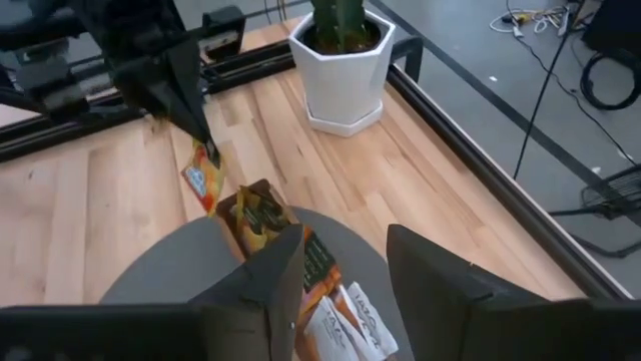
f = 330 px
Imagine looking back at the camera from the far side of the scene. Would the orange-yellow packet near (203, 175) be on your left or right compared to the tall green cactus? right
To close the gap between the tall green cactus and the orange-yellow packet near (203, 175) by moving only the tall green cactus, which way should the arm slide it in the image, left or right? left
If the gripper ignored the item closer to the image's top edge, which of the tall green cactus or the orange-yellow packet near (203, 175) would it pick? the orange-yellow packet
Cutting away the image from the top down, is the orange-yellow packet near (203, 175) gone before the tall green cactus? no
